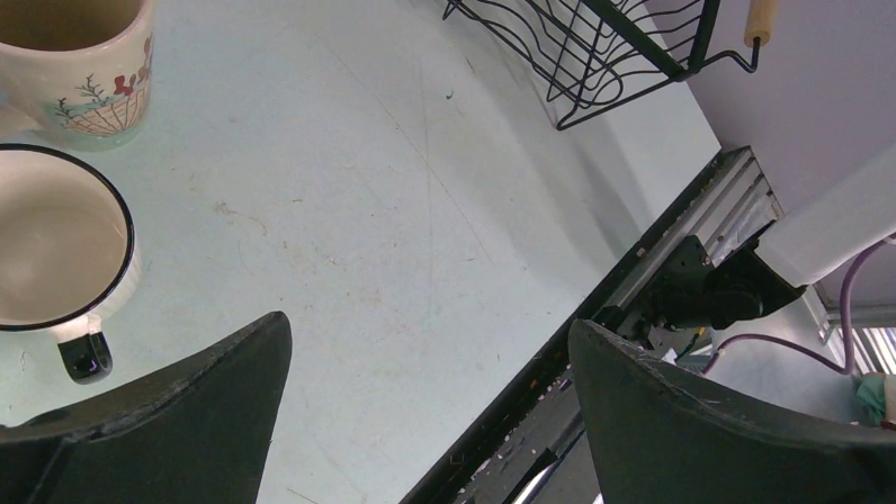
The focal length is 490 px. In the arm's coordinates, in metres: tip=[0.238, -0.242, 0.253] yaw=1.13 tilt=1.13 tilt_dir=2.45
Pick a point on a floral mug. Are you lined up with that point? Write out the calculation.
Floral mug: at (77, 79)
Spot straight below the gripper: (281, 349)
Offset right in the picture ≈ -0.122 m
Offset up in the picture ≈ 0.122 m
Picture right, in the arm's axes = (cos(yaw), sin(yaw)) = (cos(1.13), sin(1.13)) = (0.427, 0.904)
Picture up, in the arm's axes = (-sin(yaw), cos(yaw)) = (-0.904, 0.427)
Move = offset right * picture right + offset up * picture up = -0.122 * (0.427, 0.904) + 0.122 * (-0.904, 0.427) = (-0.162, -0.058) m
Target = tip + move = (0.238, -0.242) + (-0.162, -0.058) = (0.076, -0.300) m
Distance to move = sqrt((-0.162)^2 + (-0.058)^2) = 0.172 m
Lined up (within 0.02 m)? 0.172 >= 0.02, so no
